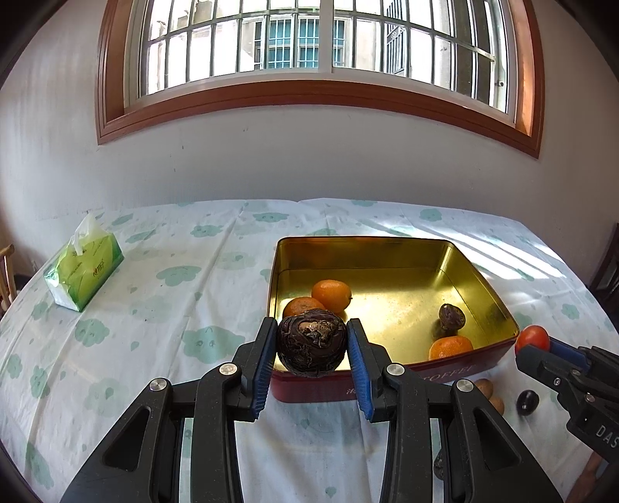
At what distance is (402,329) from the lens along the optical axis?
231 mm

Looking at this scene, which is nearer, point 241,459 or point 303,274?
point 241,459

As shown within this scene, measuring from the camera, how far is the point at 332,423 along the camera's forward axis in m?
0.15

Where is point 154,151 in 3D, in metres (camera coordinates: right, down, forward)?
(-0.469, -0.334, 0.545)

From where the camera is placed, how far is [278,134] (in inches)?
21.31

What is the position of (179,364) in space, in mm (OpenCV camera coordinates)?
(-125, 96, 185)

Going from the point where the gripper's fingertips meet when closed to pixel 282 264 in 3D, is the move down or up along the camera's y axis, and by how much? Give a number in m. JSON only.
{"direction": "up", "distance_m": 0.032}

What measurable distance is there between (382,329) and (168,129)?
717 mm

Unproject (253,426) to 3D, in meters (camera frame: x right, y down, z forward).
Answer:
(-0.044, 0.126, 0.147)

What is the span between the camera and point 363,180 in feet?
1.99

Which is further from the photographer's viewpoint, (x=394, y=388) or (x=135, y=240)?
(x=135, y=240)

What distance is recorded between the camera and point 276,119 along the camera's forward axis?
51.9cm

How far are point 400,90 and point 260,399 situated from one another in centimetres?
65.8

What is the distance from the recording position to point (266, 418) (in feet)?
0.51

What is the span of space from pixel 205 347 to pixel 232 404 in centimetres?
16.4

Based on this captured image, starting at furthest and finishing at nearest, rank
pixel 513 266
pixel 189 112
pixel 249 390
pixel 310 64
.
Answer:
pixel 310 64
pixel 189 112
pixel 513 266
pixel 249 390

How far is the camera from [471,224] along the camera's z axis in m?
0.46

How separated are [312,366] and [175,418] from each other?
0.221 ft

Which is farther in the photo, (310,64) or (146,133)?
(310,64)

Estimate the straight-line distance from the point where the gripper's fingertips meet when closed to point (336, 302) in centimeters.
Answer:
10.6

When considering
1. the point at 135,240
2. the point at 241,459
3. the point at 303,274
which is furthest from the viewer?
the point at 135,240

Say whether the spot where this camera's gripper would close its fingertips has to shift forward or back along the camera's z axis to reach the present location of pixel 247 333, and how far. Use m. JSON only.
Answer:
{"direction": "forward", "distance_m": 0.093}

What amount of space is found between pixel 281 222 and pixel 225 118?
361 millimetres

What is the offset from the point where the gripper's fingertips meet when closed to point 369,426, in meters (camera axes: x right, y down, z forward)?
(0.046, 0.093, 0.018)

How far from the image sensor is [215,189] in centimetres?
62.2

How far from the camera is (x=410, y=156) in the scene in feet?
1.84

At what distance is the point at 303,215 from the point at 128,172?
2.082 feet
